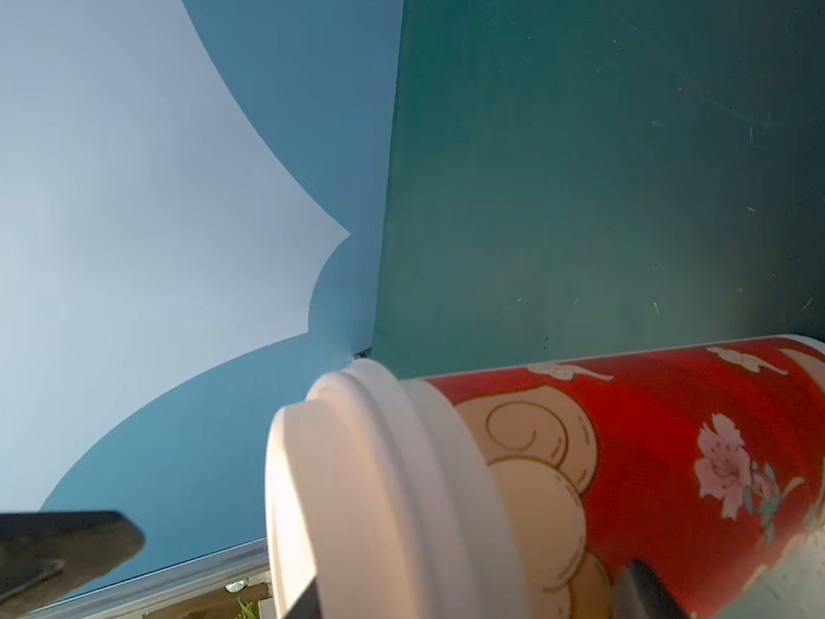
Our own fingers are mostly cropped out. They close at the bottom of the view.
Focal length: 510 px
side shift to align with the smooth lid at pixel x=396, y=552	Left by 1.1 centimeters
